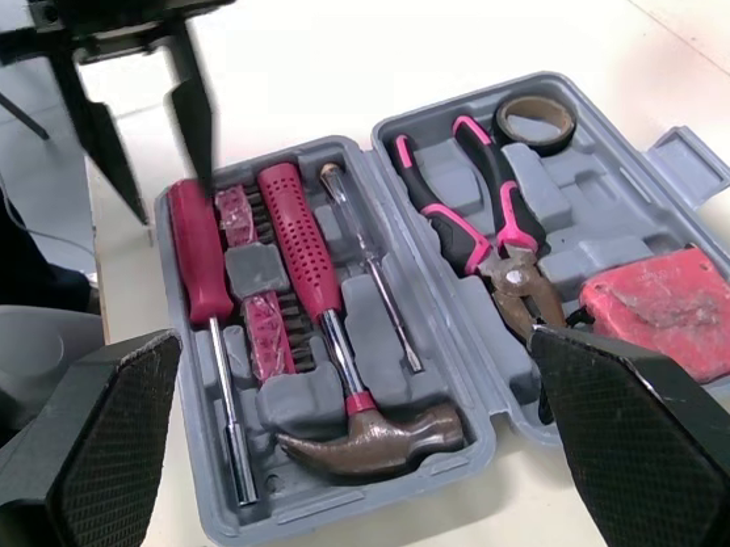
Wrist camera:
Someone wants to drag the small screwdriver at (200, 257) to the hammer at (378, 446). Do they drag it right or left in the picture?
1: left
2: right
2: right
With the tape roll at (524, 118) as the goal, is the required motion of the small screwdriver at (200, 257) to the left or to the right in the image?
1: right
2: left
1: right
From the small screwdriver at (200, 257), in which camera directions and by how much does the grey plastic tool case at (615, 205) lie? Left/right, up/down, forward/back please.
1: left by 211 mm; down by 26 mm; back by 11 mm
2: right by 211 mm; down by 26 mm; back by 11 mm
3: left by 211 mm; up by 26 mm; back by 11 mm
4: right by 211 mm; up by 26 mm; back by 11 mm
4: right by 211 mm; up by 26 mm; back by 11 mm
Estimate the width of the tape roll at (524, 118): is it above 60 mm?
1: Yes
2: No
2: No
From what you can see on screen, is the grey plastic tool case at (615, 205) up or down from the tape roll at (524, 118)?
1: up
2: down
2: down
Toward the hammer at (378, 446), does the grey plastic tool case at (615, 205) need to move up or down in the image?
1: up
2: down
2: down
